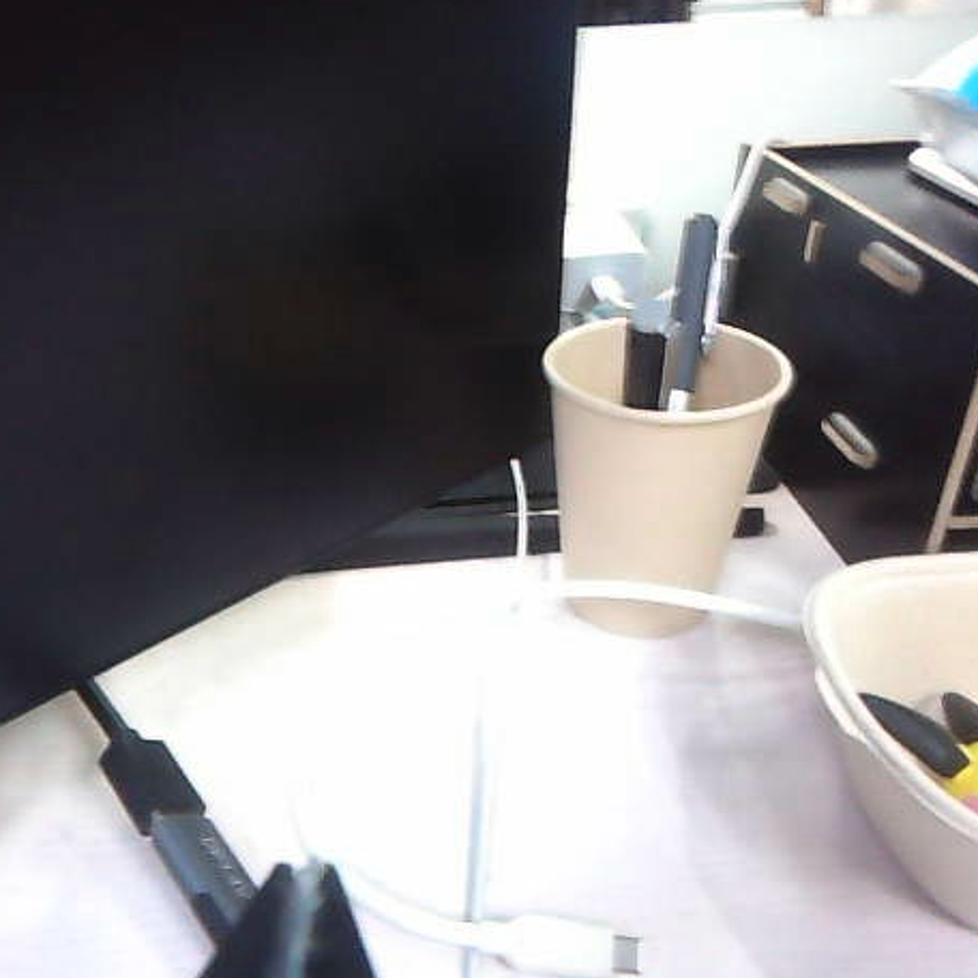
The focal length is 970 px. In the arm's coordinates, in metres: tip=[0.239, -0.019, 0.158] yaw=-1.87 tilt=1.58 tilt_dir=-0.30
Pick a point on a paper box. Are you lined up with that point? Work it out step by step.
Paper box: at (901, 635)
Where the gripper would land if lowered vertically: below the picture
Error right in the picture ~ 0.153 m
Error up in the picture ~ 0.174 m
Picture right, in the arm's axes = (cos(yaw), sin(yaw)) = (cos(-1.87), sin(-1.87)) = (-0.295, -0.956)
Picture up, in the arm's axes = (-sin(yaw), cos(yaw)) = (0.956, -0.295)
Move = error right * picture right + error up * picture up = 0.153 * (-0.295, -0.956) + 0.174 * (0.956, -0.295) = (0.121, -0.198) m
New position = tip + move = (0.239, -0.019) + (0.121, -0.198) = (0.360, -0.217) m
Distance to move = sqrt(0.121**2 + (-0.198)**2) = 0.232 m
Lined up (within 0.02 m)? 0.232 >= 0.02, so no
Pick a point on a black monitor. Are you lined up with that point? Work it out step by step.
Black monitor: at (89, 312)
Where the gripper would land if lowered vertically: below the picture
Error right in the picture ~ -0.061 m
Error up in the picture ~ 0.143 m
Picture right, in the arm's axes = (cos(yaw), sin(yaw)) = (cos(-1.87), sin(-1.87)) = (-0.295, -0.956)
Picture up, in the arm's axes = (-sin(yaw), cos(yaw)) = (0.956, -0.295)
Move = error right * picture right + error up * picture up = -0.061 * (-0.295, -0.956) + 0.143 * (0.956, -0.295) = (0.155, 0.016) m
New position = tip + move = (0.239, -0.019) + (0.155, 0.016) = (0.394, -0.003) m
Distance to move = sqrt(0.155**2 + 0.016**2) = 0.156 m
Lined up (within 0.02 m)? 0.156 >= 0.02, so no
